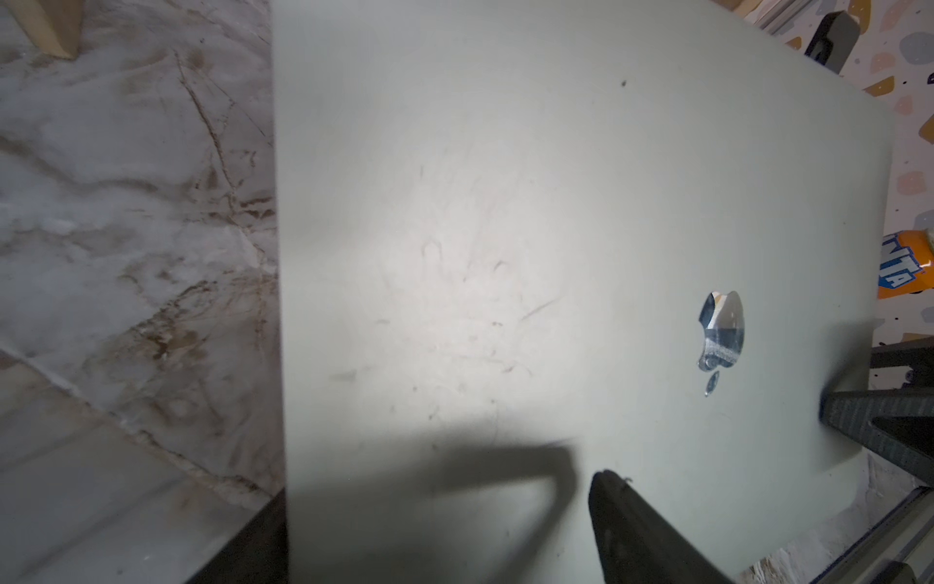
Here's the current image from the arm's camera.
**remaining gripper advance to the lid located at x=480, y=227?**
1.7 cm

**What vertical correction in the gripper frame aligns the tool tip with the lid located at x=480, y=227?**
up 6.8 cm

